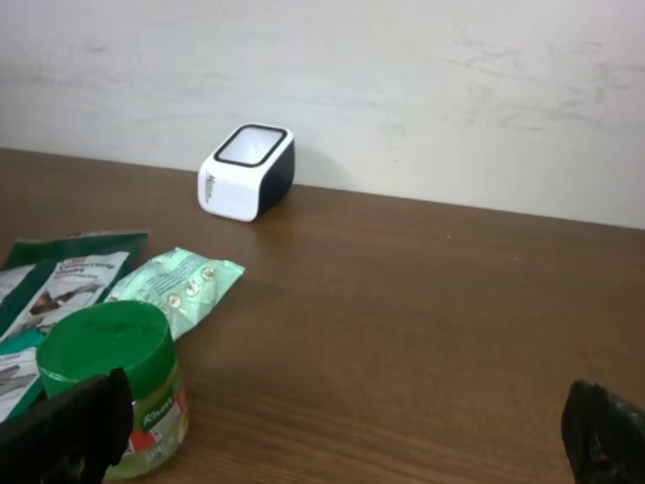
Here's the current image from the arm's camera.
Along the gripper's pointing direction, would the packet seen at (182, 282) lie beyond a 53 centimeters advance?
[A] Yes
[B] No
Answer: [B] No
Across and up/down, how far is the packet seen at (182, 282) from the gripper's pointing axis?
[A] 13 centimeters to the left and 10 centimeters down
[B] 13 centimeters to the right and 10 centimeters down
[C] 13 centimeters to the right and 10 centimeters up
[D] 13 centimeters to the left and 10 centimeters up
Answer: [A] 13 centimeters to the left and 10 centimeters down
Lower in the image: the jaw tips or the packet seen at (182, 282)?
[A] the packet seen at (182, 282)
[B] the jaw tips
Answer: [B] the jaw tips
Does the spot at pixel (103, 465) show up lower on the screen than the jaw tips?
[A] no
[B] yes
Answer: [B] yes
